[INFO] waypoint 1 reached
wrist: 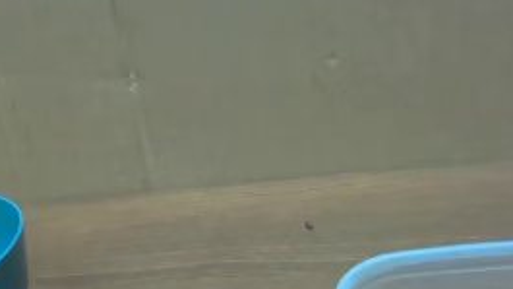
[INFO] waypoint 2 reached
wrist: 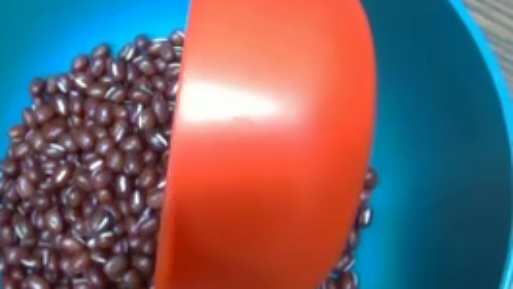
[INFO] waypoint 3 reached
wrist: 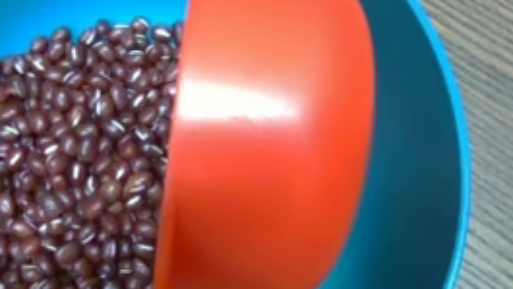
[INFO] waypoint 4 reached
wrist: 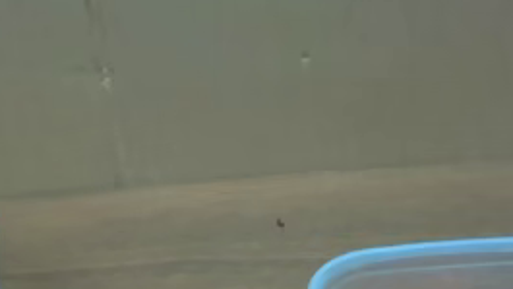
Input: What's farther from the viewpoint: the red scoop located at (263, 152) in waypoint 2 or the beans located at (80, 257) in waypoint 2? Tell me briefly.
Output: The beans is more distant.
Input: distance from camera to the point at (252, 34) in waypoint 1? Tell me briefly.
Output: 58.6 cm, roughly.
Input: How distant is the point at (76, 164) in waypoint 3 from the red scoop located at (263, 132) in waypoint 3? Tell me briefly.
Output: Looks like 10.8 cm.
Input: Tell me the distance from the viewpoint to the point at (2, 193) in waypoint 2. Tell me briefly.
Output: Around 19.6 cm.
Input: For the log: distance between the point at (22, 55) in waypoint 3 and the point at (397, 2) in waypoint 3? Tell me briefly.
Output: It comes to 11.8 cm.
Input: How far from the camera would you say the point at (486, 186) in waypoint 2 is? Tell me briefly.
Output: 15.8 cm from the camera.
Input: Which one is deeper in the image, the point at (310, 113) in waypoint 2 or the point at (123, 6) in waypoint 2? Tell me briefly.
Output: The point at (123, 6) in waypoint 2.
